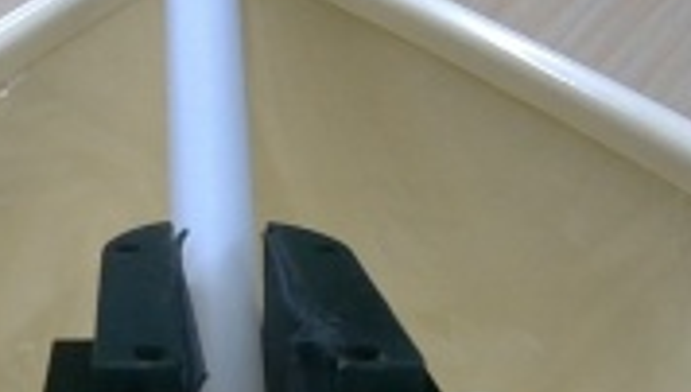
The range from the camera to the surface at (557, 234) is 0.206 m.
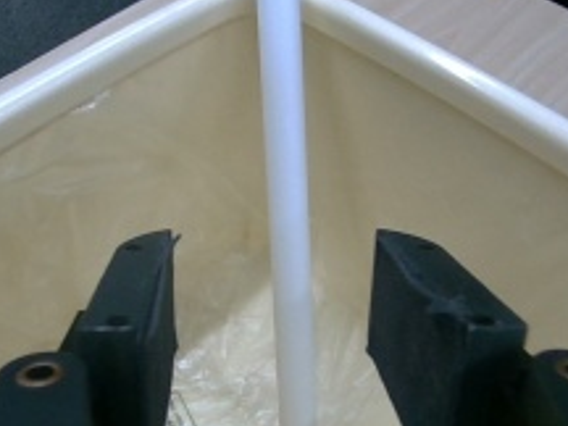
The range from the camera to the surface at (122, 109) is 0.166 m.
